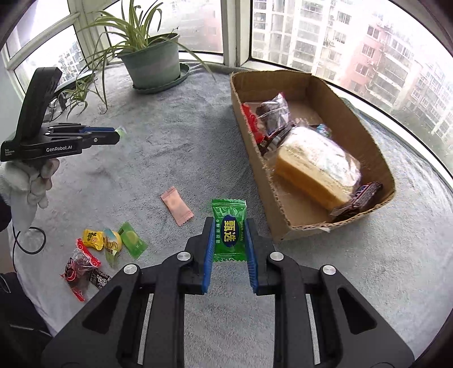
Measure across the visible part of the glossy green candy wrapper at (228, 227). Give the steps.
Actual size ≈ 4.5 cm
Edge pixels: (228, 199), (230, 260)
Size in the image = √((230 − 228)² + (260 − 199)²) = 61 px
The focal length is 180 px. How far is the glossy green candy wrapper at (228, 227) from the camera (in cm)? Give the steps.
Depth = focal length × actual size / size in the image = 180 × 4.5 / 61 = 13.3 cm
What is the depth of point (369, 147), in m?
0.180
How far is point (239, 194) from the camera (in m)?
0.209
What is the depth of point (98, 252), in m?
0.168
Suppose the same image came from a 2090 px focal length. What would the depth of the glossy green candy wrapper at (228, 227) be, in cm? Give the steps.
Depth = focal length × actual size / size in the image = 2090 × 4.5 / 61 = 154.2 cm
